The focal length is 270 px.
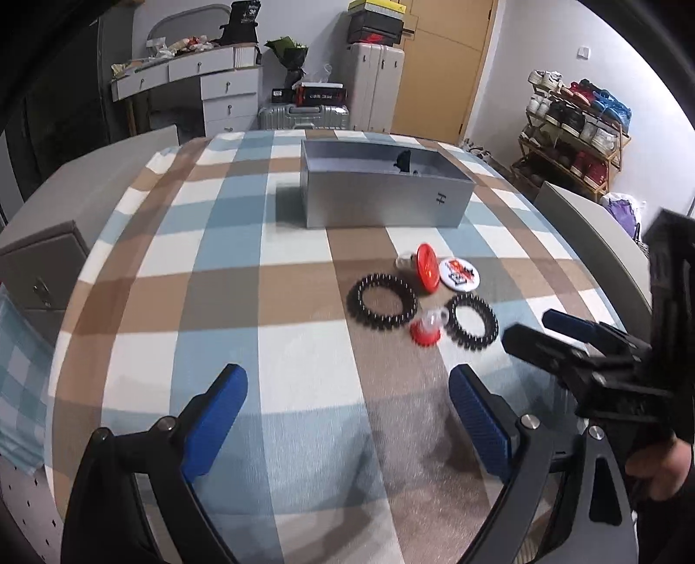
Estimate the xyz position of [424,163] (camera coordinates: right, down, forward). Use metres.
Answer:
(0.103, -0.179, 0.319)

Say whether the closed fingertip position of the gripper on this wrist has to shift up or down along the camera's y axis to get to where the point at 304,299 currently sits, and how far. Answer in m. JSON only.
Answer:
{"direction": "up", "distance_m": 0.033}

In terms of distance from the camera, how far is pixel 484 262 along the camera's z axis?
0.863 ft

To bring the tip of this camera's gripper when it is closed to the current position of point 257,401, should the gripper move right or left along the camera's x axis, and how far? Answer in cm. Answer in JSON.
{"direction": "left", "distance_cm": 5.5}

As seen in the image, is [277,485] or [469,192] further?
[469,192]

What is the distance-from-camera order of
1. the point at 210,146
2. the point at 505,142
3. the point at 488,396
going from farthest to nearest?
the point at 505,142 → the point at 210,146 → the point at 488,396

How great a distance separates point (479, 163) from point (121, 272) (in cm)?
67.6

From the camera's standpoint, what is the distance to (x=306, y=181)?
0.756ft

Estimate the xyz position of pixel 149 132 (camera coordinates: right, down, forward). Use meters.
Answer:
(-0.426, -0.352, 0.371)

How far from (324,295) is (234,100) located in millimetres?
1571

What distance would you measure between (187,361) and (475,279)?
249 mm

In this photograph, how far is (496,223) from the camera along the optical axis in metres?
0.327

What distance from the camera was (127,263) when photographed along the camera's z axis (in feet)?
0.662

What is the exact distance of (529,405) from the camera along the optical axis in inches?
6.31

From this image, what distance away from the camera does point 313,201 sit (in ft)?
0.767

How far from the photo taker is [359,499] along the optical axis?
11.7cm

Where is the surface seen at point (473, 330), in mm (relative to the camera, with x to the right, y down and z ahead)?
(102, 28, 201)

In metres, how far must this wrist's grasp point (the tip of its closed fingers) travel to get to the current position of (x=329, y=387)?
0.039

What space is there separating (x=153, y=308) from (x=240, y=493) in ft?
0.507

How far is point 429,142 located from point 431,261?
48.0cm

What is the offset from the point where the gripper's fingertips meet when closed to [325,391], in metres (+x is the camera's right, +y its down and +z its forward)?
(-0.014, 0.024, 0.027)

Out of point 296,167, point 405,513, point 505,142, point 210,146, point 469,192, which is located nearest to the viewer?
point 405,513

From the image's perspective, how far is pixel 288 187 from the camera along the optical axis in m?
0.313

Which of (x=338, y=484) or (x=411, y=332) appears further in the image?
(x=411, y=332)

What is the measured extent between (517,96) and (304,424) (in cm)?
238.3

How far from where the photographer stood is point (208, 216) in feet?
0.851

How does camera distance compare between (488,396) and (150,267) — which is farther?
(150,267)
